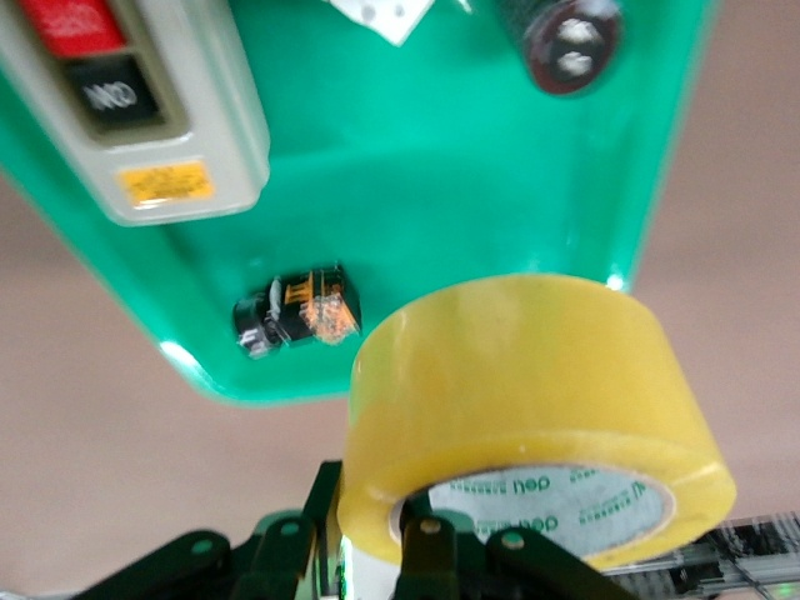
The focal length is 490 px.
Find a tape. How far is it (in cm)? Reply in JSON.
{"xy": [526, 400], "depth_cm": 10.3}
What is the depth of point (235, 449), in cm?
43.5
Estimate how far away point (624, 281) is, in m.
0.26
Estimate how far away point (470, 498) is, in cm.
17.5
